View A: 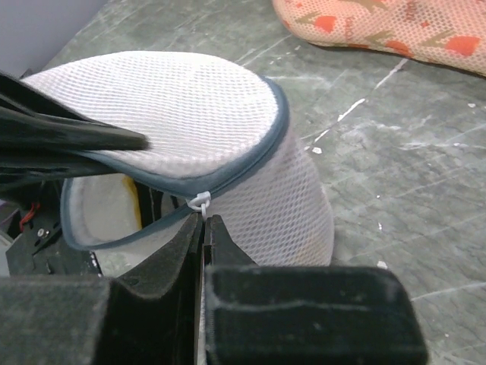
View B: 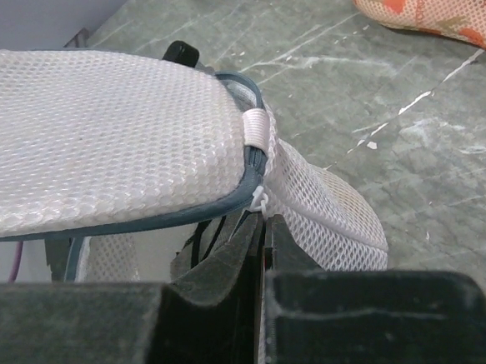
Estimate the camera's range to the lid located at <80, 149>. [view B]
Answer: around 5 inches
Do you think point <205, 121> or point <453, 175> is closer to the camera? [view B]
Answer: point <205, 121>
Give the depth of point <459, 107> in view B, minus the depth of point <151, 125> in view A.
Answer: 4 inches
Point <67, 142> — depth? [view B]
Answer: around 5 inches
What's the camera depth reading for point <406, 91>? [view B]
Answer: around 11 inches
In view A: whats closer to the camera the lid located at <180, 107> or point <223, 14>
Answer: the lid located at <180, 107>
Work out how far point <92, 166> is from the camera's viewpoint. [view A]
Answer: around 5 inches
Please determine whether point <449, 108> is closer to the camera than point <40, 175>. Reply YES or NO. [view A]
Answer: NO
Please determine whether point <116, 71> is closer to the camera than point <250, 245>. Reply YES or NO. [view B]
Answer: NO
